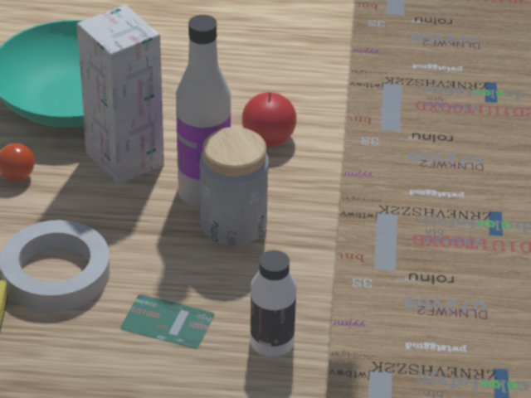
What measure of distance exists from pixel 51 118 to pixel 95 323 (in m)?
0.294

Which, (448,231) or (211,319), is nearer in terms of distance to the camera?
(211,319)

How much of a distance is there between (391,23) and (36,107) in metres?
1.545

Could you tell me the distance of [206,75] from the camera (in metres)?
1.696

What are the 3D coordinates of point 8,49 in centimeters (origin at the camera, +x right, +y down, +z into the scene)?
(-31.2, -18.2, 194.9)

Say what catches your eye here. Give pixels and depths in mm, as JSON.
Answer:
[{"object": "bottle", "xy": [199, 104], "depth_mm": 1708}, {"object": "box", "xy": [121, 93], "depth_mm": 1747}]

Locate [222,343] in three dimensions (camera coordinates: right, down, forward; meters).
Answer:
(-0.044, 0.148, 1.646)

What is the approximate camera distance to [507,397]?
258.0 cm

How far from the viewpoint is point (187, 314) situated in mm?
1675

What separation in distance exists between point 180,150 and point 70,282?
0.200m

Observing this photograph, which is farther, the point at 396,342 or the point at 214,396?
the point at 396,342

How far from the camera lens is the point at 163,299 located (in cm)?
169.2

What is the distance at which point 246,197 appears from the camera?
5.592 feet

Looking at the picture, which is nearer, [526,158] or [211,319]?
[211,319]

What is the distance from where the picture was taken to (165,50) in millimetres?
2021

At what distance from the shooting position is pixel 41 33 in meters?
1.976

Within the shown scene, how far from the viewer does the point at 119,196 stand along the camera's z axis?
5.946 feet

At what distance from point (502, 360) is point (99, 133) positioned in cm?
106.5
